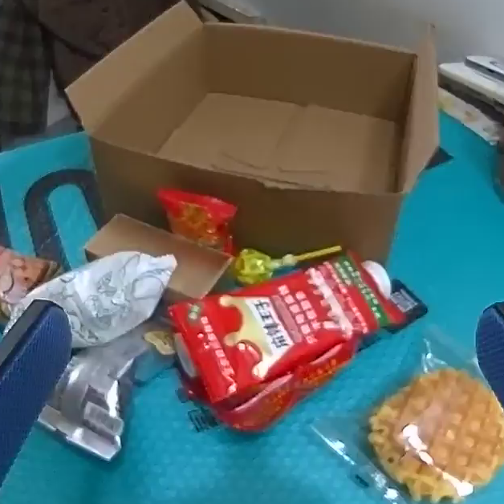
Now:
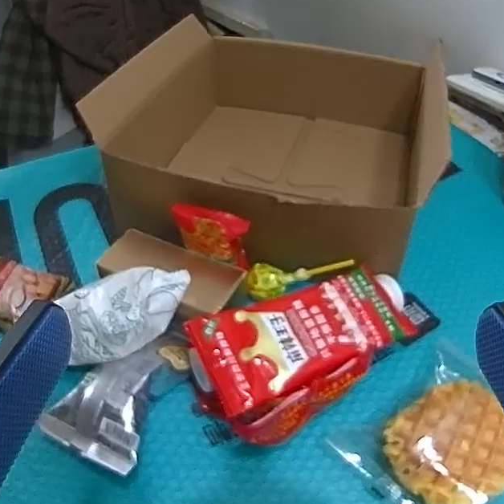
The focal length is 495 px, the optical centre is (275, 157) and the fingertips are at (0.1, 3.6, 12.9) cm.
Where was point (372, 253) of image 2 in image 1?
[360, 239]
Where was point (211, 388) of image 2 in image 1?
[196, 373]
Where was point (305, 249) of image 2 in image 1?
[292, 235]
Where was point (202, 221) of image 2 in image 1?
[189, 205]
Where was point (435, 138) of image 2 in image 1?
[424, 125]
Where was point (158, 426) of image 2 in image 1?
[143, 411]
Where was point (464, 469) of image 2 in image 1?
[449, 458]
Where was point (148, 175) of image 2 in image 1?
[137, 160]
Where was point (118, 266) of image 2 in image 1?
[105, 250]
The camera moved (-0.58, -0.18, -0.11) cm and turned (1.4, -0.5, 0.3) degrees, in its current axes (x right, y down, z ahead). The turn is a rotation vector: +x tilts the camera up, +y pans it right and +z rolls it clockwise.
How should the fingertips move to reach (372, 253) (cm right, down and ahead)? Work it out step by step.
Same point in image 1: (360, 239)
Lens distortion: small
Corrected for the turn = (360, 239) rotated by (-1.4, 0.5, -0.3) degrees = (365, 251)
Parallax in x = 365 − 372 = -7 px, too small to triangulate
Depth by eye ≈ 32.7 cm
Right of the camera ≈ 6.6 cm
Down from the camera ≈ 6.5 cm
Offset = (right, down, depth) − fingertips = (6.6, 6.5, 32.7) − (0.1, 3.6, 12.9) = (6.5, 2.9, 19.8) cm
Between the fingers? no
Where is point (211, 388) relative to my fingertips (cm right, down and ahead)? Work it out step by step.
Same point in image 1: (196, 373)
Lens distortion: too large to triangulate
Depth by eye ≈ 25.5 cm
Right of the camera ≈ -3.6 cm
Down from the camera ≈ 13.0 cm
Offset = (right, down, depth) − fingertips = (-3.6, 13.0, 25.5) − (0.1, 3.6, 12.9) = (-3.7, 9.4, 12.6) cm
Between the fingers? no
